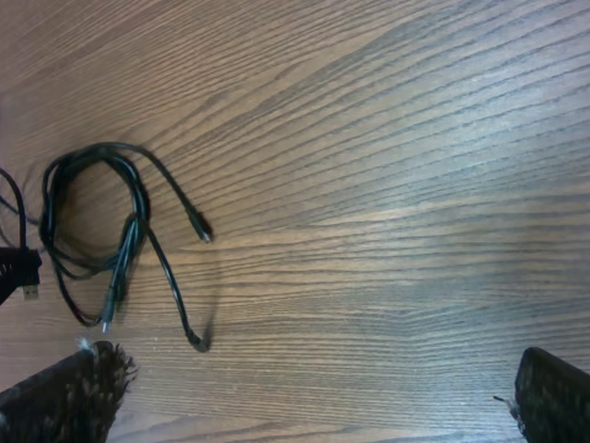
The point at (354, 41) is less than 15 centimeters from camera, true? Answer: No.
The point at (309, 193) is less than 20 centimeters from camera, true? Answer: No.
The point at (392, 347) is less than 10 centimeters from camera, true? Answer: No.
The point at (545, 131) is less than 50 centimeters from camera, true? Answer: Yes.
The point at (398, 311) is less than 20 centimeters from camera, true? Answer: No.
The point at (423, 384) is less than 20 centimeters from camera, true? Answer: No.
